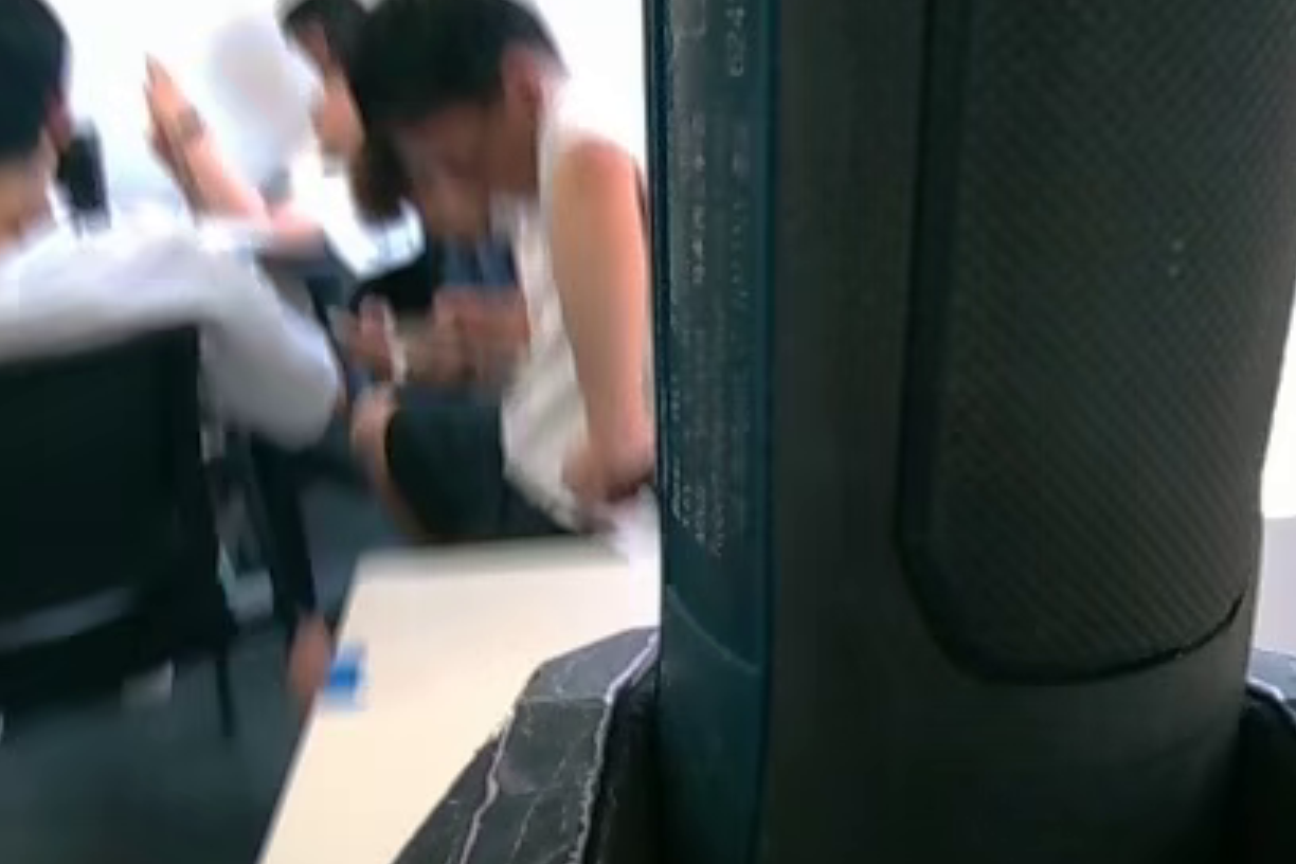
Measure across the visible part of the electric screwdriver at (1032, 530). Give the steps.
Physical span ≈ 3.2 cm
Edge pixels: (665, 530), (1259, 530)
Apparent span = 1259 − 665 = 594 px
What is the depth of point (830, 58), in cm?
5.4
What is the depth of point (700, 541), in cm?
6.6
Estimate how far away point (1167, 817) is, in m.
0.070
